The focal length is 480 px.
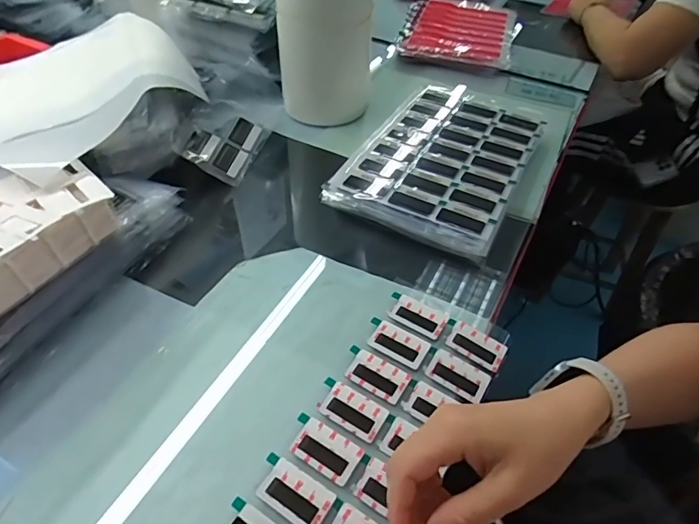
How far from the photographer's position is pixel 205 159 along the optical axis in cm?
61.3

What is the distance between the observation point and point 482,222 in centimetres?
55.9

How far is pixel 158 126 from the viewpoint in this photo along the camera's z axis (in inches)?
22.43

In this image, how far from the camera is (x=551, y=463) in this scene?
27.9 centimetres

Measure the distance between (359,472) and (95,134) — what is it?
1.382 ft

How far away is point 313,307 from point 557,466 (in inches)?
10.74

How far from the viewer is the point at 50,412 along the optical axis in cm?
41.1

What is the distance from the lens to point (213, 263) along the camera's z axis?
5.297 feet

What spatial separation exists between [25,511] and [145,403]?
0.111m

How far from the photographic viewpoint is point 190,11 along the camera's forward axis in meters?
0.702

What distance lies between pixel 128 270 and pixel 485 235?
0.393 m

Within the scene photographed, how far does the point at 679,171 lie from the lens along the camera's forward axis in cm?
110.0

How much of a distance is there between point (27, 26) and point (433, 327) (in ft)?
2.728

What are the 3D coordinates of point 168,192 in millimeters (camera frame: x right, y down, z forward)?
(-205, -79, 542)

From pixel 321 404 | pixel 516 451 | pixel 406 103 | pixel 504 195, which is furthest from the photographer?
pixel 406 103

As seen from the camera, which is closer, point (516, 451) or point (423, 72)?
point (516, 451)

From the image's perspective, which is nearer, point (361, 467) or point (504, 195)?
point (361, 467)

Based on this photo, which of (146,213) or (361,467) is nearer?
(361,467)

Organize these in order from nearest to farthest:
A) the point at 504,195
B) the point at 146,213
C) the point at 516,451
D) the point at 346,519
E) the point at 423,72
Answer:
the point at 516,451 < the point at 346,519 < the point at 146,213 < the point at 504,195 < the point at 423,72

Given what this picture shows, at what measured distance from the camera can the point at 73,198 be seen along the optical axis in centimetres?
44.0

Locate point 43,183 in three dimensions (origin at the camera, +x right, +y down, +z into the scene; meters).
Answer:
(-0.286, -0.073, 0.448)

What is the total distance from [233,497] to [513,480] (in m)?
0.211

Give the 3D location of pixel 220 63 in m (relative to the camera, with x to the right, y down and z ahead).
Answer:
(-0.200, -0.308, 0.746)
